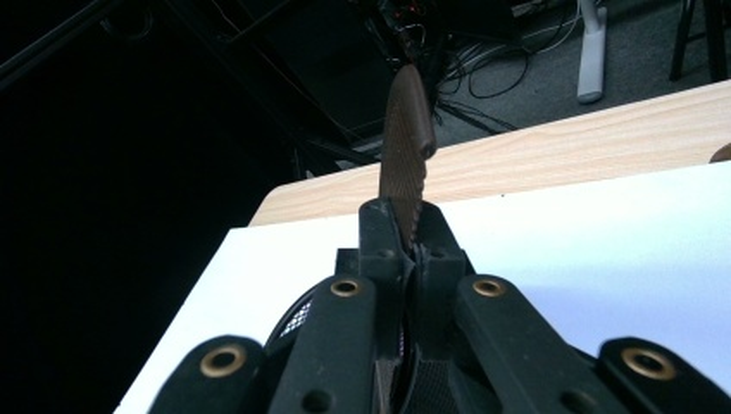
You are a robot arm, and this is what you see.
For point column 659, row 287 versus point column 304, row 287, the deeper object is point column 304, row 287.
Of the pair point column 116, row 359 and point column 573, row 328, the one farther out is point column 116, row 359.
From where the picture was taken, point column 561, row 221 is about twenty-five centimetres away.
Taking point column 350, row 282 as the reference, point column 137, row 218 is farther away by one hundred two centimetres.
